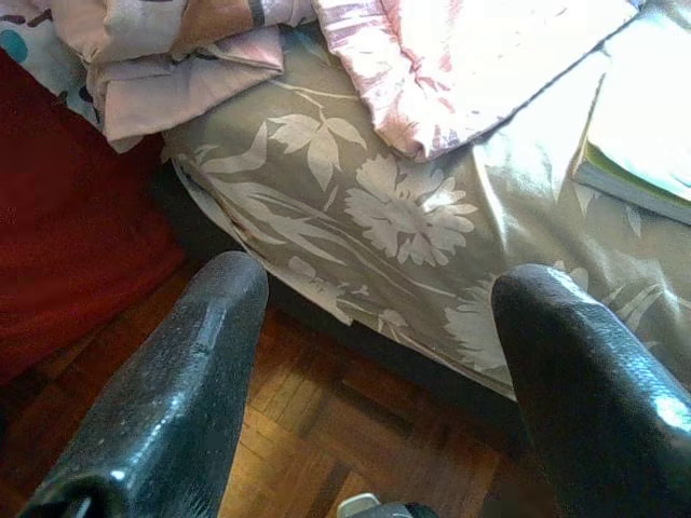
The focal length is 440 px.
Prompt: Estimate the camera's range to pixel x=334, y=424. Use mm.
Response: 639 mm.

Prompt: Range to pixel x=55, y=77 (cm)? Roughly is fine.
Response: 41 cm.

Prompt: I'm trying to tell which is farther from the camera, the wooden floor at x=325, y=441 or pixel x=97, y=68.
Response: The wooden floor at x=325, y=441.

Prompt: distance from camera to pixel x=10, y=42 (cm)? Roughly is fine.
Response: 38 cm.

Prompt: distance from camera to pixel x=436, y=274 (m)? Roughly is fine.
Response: 0.39 m.

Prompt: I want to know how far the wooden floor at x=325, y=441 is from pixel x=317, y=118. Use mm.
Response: 460 mm.

